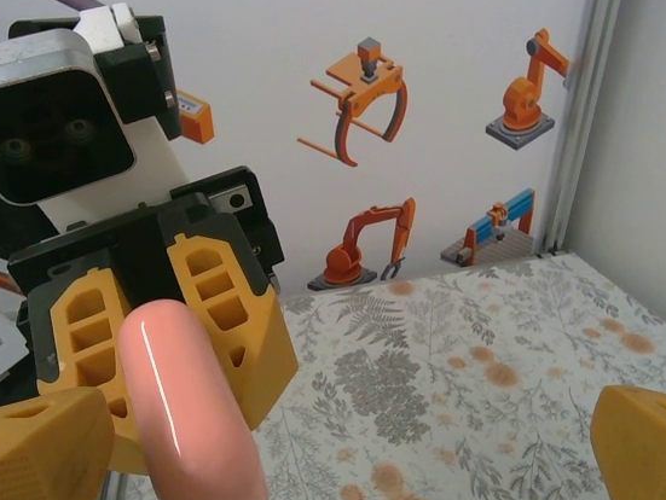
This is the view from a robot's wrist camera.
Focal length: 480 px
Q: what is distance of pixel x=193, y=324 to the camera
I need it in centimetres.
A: 12.3 cm
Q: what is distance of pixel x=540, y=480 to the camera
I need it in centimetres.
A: 46.3 cm
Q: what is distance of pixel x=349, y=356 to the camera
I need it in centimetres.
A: 62.3 cm
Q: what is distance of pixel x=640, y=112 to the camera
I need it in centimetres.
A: 70.6 cm
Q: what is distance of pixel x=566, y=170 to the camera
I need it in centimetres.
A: 80.9 cm
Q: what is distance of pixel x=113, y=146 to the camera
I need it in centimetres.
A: 15.0 cm
